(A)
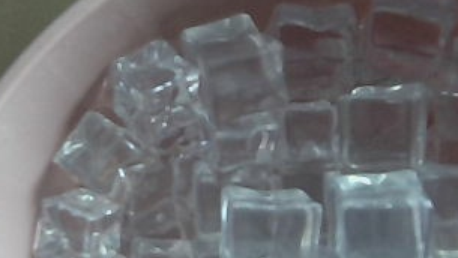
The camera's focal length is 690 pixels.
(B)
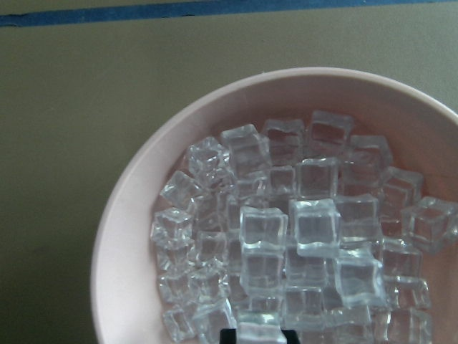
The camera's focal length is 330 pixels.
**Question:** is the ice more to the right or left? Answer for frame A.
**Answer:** right

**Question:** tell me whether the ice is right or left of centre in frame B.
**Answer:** right

